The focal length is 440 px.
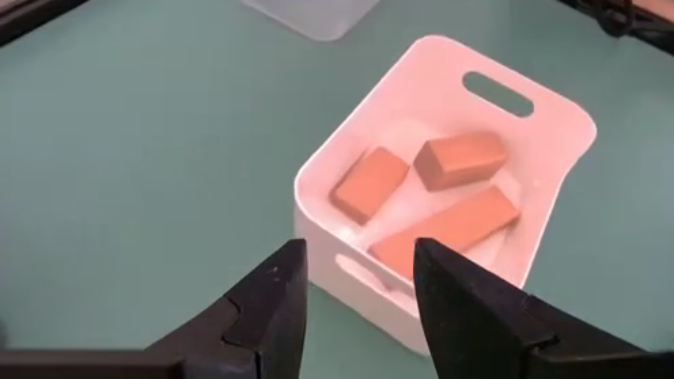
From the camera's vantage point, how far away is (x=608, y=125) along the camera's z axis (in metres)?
0.429

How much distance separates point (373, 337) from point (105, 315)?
0.534 ft

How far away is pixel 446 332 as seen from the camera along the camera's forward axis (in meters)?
0.085

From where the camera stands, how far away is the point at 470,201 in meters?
0.328

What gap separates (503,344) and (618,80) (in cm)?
50.8

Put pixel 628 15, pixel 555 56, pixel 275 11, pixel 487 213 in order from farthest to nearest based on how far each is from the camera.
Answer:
pixel 628 15
pixel 555 56
pixel 275 11
pixel 487 213

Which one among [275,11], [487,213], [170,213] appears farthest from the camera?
[275,11]

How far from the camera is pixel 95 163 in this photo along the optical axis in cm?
30.9

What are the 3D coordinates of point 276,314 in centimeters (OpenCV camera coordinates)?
(-1.0, 2.0, 6.9)

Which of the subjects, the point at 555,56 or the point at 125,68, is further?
the point at 555,56

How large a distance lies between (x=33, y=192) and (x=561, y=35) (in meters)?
0.530

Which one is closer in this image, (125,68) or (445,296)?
(445,296)

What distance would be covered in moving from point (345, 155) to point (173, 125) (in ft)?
0.463

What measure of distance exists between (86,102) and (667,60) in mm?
601

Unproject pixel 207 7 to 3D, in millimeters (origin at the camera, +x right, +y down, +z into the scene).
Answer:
(-127, -178, 422)

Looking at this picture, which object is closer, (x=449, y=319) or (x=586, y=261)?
(x=449, y=319)

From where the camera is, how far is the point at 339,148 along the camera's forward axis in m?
0.279

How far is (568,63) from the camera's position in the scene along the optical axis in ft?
1.549

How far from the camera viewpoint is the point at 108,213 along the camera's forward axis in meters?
0.290

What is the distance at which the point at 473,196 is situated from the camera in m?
0.331

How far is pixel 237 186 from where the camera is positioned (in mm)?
321

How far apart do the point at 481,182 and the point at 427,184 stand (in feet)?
0.159

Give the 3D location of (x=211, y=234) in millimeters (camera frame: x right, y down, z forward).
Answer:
(-86, 31, 296)
